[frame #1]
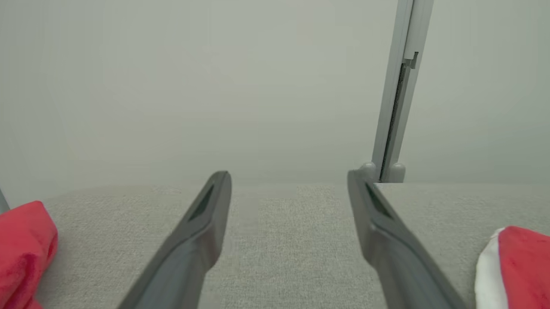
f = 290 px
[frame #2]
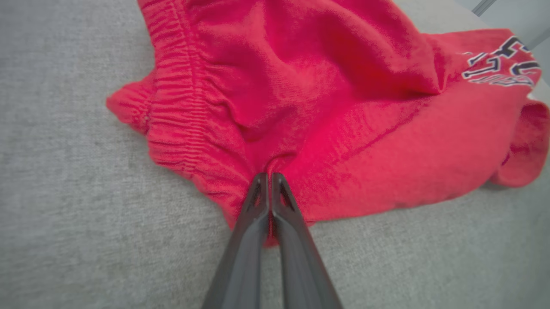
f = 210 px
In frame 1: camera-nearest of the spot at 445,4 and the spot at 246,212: the spot at 246,212
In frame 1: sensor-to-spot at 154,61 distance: 63.2 cm
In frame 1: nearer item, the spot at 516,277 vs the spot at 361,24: the spot at 516,277
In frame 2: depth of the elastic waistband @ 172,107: 9.1 cm
